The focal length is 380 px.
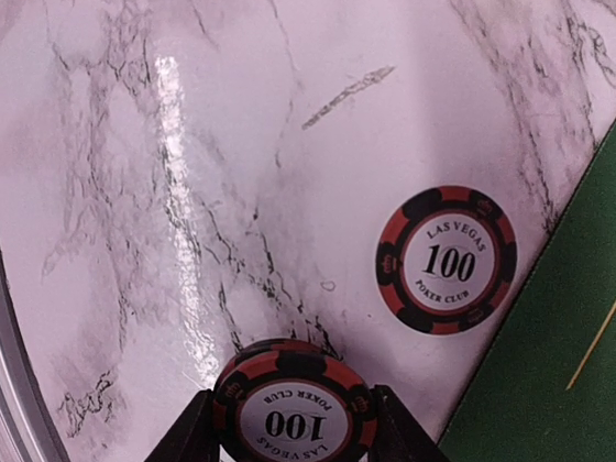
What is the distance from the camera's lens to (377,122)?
0.303ft

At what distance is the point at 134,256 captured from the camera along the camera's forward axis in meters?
0.099

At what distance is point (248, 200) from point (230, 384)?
0.045m

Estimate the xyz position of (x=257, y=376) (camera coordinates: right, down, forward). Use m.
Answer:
(-0.011, 0.032, 0.080)

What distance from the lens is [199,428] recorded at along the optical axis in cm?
7.5

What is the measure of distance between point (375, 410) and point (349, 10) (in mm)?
102

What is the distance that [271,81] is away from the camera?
0.092 metres

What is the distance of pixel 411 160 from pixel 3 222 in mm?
130

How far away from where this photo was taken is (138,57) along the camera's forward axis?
92 mm

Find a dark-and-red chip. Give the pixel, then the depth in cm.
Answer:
(297, 417), 8.1 cm

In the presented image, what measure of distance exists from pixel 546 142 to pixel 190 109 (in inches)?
3.89

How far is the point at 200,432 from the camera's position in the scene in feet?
0.246

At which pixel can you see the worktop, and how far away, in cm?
[112, 176], 9.6 cm

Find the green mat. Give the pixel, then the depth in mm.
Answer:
(541, 394), 99 mm

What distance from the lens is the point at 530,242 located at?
0.311 feet

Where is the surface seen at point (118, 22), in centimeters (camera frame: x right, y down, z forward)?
(-5.6, -6.1, 9.0)

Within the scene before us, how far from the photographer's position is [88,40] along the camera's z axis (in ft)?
0.299
